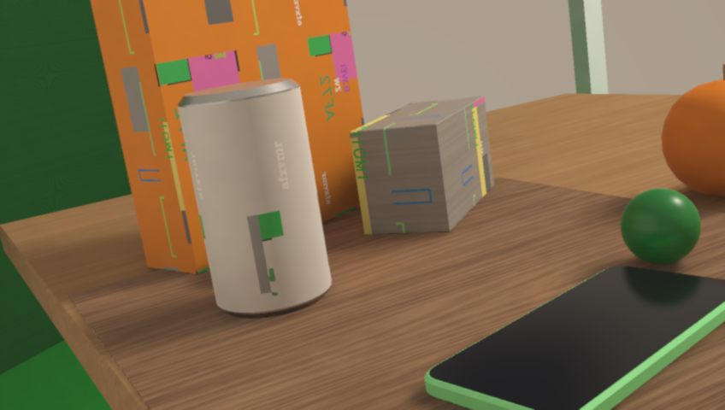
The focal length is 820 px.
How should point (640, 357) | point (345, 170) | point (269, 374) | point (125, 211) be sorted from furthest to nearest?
1. point (125, 211)
2. point (345, 170)
3. point (269, 374)
4. point (640, 357)

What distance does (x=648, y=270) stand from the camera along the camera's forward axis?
40.2 centimetres

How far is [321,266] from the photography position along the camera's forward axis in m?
0.450

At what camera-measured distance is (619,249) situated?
46.4 centimetres

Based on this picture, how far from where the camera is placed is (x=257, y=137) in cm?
41.6

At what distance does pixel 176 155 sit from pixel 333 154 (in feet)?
0.483

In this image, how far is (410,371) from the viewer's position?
349 mm

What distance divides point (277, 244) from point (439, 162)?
6.09 inches

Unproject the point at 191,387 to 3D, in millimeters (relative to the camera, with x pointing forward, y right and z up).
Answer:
(366, -77, -82)

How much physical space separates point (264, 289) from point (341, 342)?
0.206 feet

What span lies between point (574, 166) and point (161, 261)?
1.158 feet

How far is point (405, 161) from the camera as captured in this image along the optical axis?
21.64 inches

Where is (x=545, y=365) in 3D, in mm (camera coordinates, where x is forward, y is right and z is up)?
(317, 71, -62)

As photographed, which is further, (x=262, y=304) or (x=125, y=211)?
(x=125, y=211)

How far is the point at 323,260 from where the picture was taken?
0.454 m

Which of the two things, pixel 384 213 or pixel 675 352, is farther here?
pixel 384 213

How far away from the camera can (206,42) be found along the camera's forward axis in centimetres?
53.7

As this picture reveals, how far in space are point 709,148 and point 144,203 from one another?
1.210 feet

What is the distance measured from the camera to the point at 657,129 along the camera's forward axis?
807mm

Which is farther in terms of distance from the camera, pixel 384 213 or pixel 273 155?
pixel 384 213

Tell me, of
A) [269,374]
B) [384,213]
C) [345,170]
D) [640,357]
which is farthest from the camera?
[345,170]

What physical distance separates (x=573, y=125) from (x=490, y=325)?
561mm

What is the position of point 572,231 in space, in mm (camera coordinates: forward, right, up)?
(513, 131, -16)
